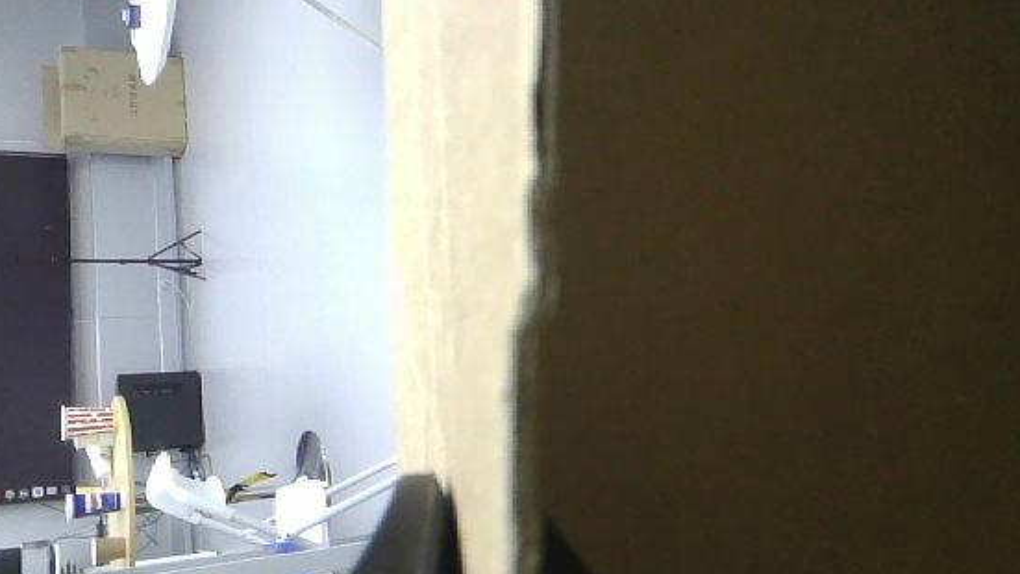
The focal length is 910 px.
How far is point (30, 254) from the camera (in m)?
4.206
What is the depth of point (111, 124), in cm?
427.5
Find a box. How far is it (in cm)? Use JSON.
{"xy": [99, 104], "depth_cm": 426.2}
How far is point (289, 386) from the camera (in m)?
3.244
